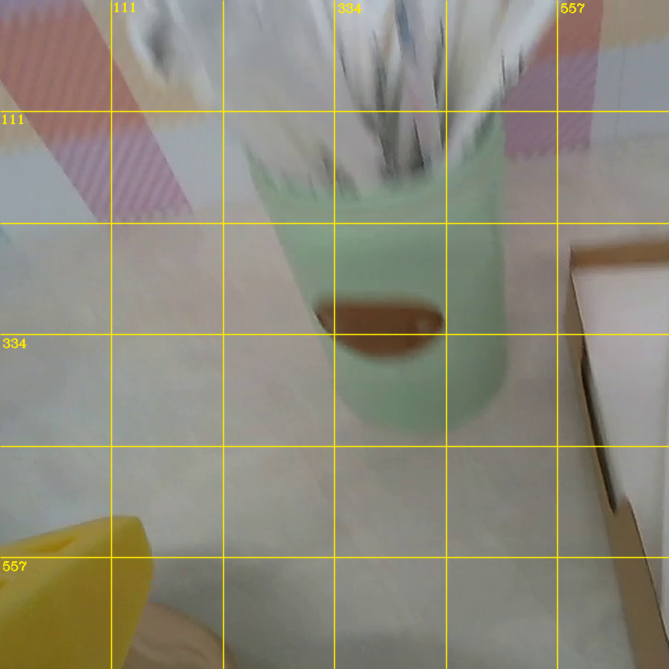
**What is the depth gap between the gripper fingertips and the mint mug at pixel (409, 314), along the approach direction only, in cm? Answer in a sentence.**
The approach depth from the fingertips to the mint mug at pixel (409, 314) is about 14.3 centimetres.

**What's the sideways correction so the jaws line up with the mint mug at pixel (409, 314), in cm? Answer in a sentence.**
With respect to the gripper tips, the lateral displacement of the mint mug at pixel (409, 314) is 0.4 centimetres to the left.

